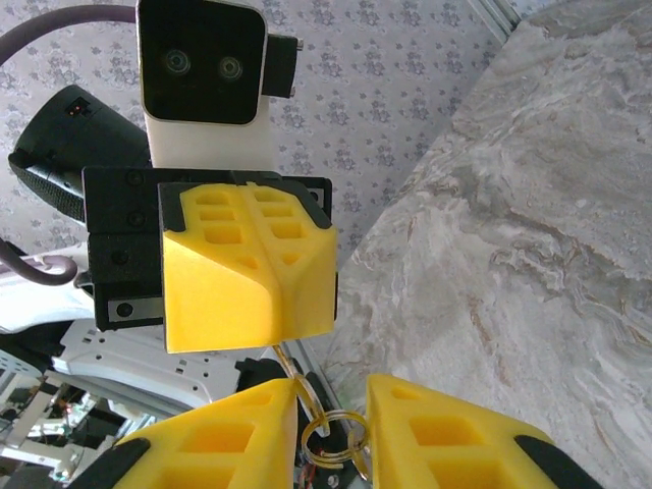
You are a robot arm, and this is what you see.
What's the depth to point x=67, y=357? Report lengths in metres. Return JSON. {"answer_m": 0.416}
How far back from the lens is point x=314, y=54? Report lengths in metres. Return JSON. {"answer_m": 0.712}
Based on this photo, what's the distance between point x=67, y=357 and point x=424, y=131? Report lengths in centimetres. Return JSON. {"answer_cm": 71.2}
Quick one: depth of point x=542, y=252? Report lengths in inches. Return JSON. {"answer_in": 16.5}
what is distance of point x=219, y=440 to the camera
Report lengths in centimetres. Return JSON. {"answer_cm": 7.2}
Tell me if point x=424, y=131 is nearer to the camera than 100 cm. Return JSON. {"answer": true}
